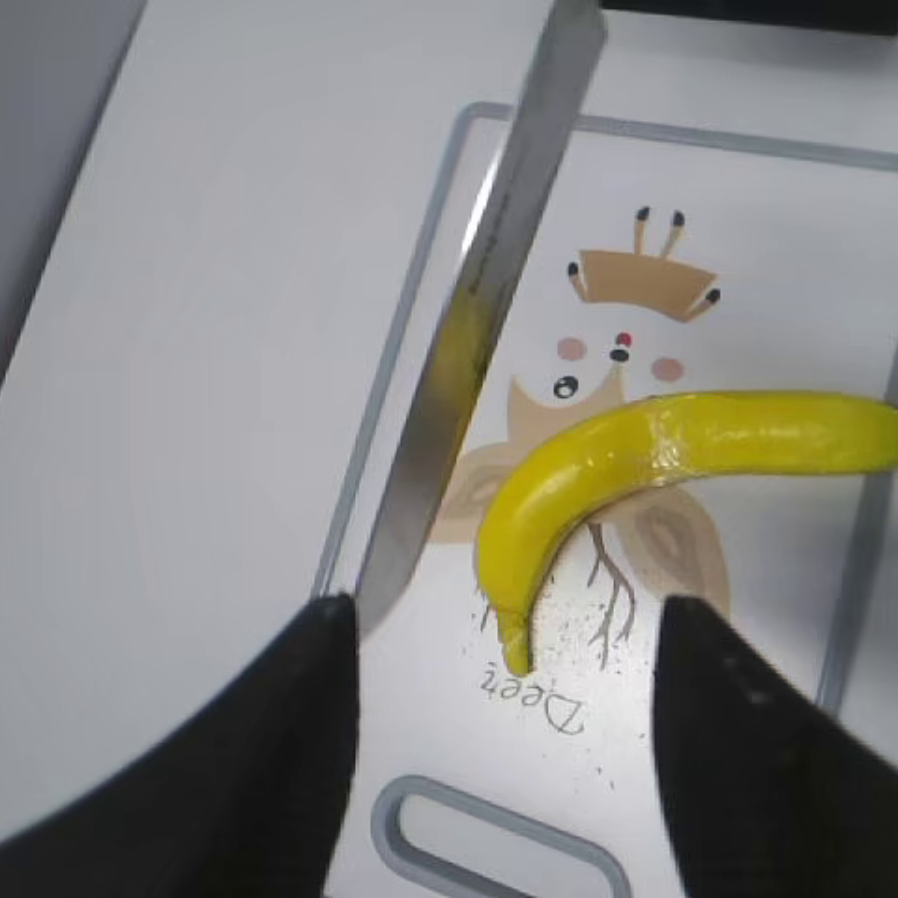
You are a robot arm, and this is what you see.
Prompt: Gripper aimed at the blade near (571, 38), within 50 mm? Reply YES or NO.
Response: NO

Prompt: How far apart sideways are the gripper tips and the banana, and in what direction? In millimetres, please.
Response: right 64 mm

Prompt: How far in front of the tool tip does the blade near (571, 38) sit along the approach axis, ignoring sideways offset? In millimetres, please.
Response: roughly 368 mm

Prompt: Given the gripper's current pointing direction, how far ahead of the fingertips is the banana? In millimetres, please.
Response: roughly 231 mm

